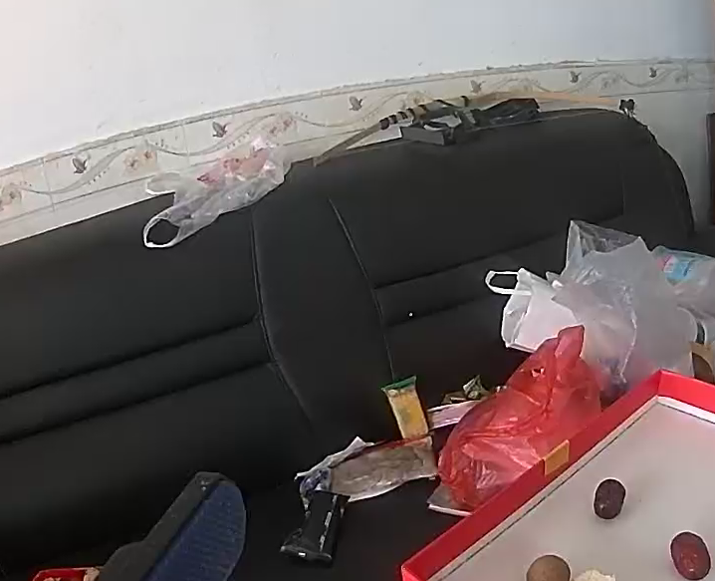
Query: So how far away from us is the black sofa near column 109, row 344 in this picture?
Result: ~37.3 inches.
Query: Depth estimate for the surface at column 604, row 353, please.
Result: ~32.0 inches.
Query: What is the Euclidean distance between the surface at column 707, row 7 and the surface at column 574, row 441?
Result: ~70.5 inches.
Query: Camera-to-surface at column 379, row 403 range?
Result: ~40.9 inches.
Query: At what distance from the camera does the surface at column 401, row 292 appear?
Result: ~43.0 inches.
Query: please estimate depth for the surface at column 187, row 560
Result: ~3.5 inches.
